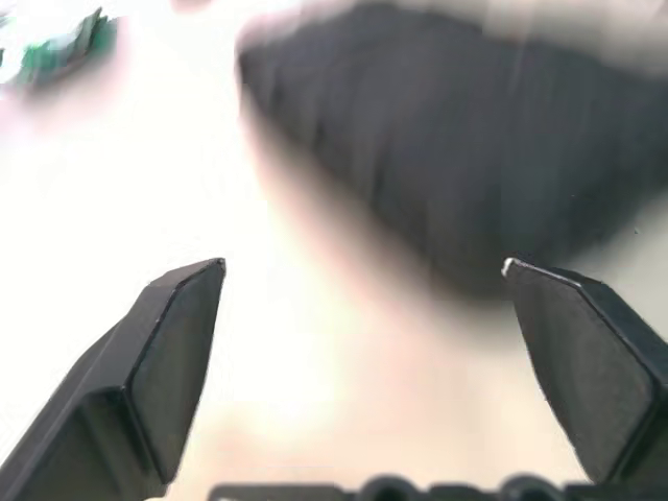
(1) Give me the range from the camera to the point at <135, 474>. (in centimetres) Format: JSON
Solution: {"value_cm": 6.3}
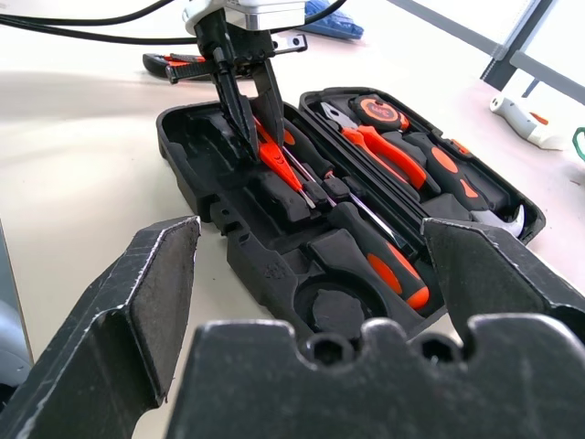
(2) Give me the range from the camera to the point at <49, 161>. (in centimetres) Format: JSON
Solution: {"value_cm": 25.4}
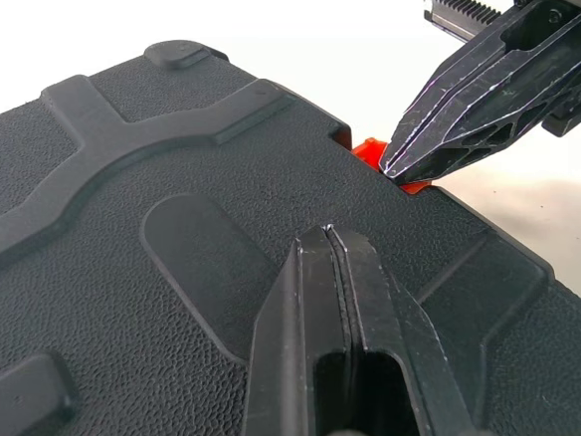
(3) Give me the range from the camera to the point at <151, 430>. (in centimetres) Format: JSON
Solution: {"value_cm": 8.2}
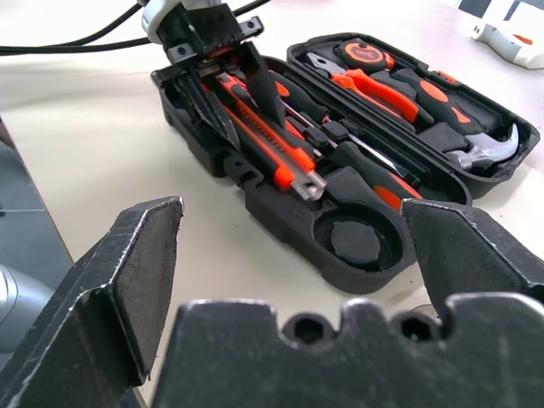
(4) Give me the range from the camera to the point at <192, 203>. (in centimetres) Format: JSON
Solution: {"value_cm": 25.0}
